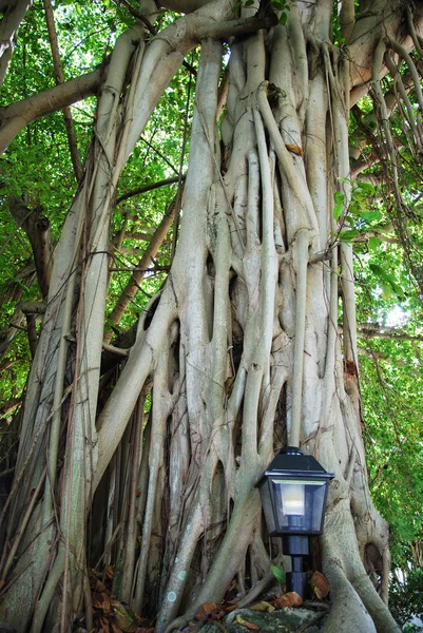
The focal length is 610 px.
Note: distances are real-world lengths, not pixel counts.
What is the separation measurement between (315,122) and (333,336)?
149 cm

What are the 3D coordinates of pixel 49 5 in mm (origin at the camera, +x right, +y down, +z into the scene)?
(-1222, -2336, 4594)

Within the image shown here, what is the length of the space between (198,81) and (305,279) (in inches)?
69.4

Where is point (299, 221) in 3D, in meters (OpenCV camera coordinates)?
(0.47, -0.51, 3.28)

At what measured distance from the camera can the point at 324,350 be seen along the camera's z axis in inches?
119

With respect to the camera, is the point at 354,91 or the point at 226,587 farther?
the point at 354,91

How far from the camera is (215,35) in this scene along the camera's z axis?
13.2ft

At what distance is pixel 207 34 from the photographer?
4.02 metres

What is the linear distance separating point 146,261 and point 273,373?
123 inches

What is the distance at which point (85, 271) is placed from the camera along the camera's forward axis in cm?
314

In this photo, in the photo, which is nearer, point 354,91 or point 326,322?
point 326,322

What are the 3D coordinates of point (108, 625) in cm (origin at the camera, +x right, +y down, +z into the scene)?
(-42, 125, 247)

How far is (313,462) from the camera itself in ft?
7.45

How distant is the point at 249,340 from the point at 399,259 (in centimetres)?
424

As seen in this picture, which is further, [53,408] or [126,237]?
[126,237]

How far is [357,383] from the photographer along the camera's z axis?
322 cm

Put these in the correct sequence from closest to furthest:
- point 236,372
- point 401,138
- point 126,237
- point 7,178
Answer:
point 236,372 → point 7,178 → point 401,138 → point 126,237

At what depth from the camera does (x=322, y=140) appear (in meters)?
3.76

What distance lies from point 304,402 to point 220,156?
1.77m

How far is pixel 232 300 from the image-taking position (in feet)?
10.6

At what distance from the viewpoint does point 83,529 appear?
8.52ft

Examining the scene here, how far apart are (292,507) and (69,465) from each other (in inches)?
39.1

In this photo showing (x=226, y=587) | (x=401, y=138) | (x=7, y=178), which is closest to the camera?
(x=226, y=587)
